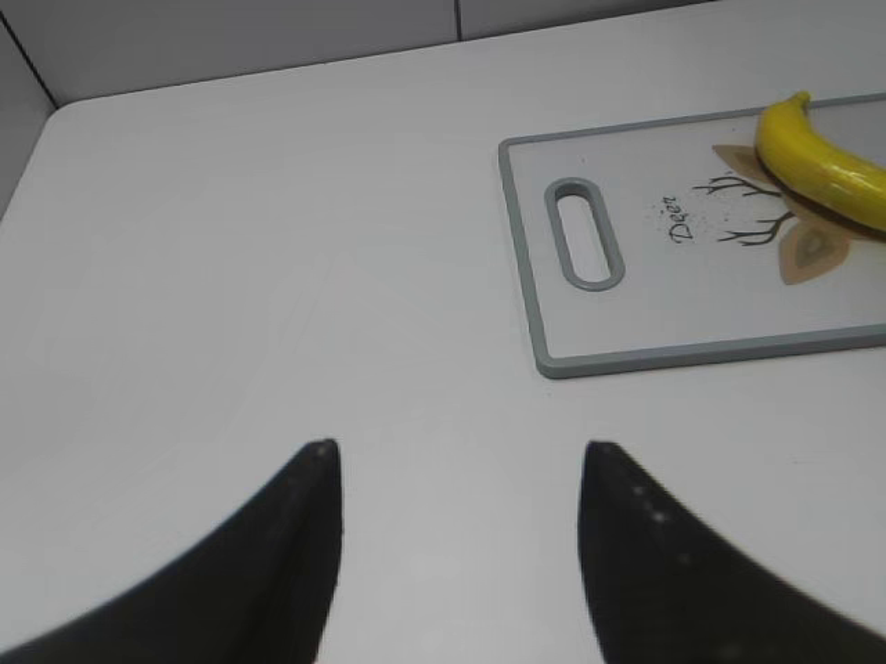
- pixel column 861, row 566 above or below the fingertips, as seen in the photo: Below.
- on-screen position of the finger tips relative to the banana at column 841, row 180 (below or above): Below.
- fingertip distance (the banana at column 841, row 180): 16.4 in.
